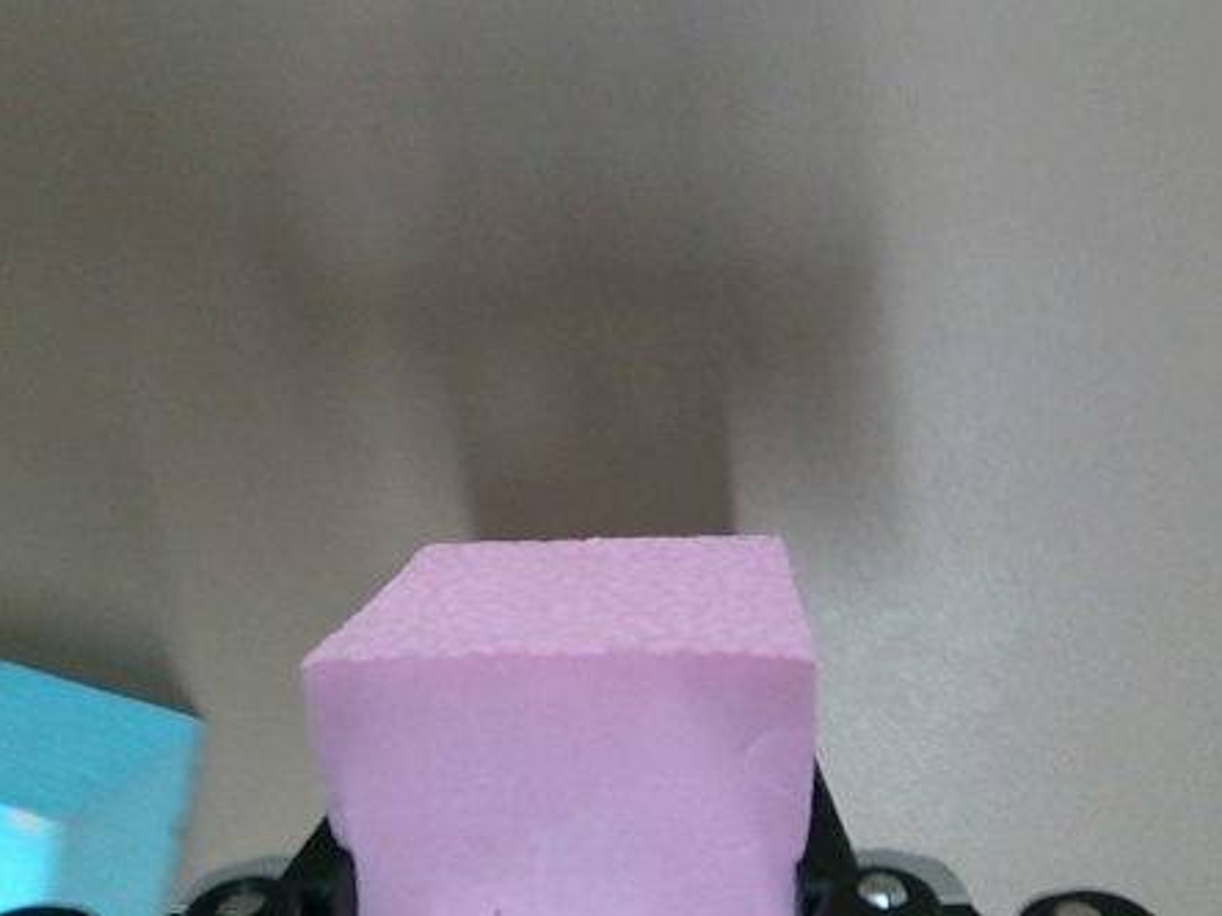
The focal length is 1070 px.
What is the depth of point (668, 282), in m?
0.250
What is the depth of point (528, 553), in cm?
16.5
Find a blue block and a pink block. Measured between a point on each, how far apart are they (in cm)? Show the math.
Blue block: pixel (9, 787), depth ~ 22.5 cm
Pink block: pixel (566, 727), depth ~ 11.6 cm
Gap in the image plane ~ 13.7 cm
Depth gap = 22.5 - 11.6 = 10.9 cm
Straight-line distance = sqrt(gap in the image plane**2 + depth gap**2) = sqrt(13.7**2 + 10.9**2) = 17.5 cm
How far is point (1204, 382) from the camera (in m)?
0.242
